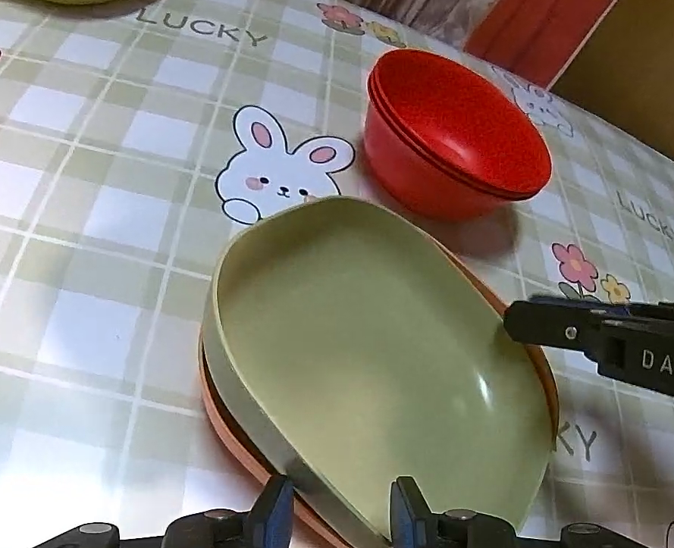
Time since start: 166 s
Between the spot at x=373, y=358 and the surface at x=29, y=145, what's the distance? roughly 186 millimetres
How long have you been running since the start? 166 seconds
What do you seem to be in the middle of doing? Stacking or unstacking dishes
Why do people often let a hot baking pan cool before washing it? Cold water on a hot pan can make it warp, and the pan could burn your hands.
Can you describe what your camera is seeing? Black gripper fingers are around a pale green dish resting on an orange one, with red bowls nearby on a checked tablecloth printed with rabbits and flowers.
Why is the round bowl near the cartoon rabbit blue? It isn't blue; it's red.
